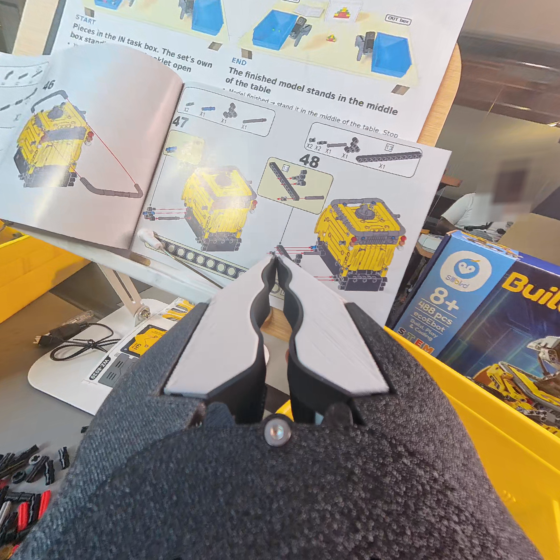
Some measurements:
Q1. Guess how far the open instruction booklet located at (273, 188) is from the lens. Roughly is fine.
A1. Approx. 16 cm.

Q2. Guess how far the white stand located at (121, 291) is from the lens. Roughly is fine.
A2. Approx. 27 cm.

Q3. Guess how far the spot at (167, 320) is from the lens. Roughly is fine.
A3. Approx. 33 cm.

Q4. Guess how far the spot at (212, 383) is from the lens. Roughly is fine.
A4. Approx. 7 cm.

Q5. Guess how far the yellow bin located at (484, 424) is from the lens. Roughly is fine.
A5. Approx. 23 cm.

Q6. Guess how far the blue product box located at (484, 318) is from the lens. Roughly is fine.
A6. Approx. 26 cm.

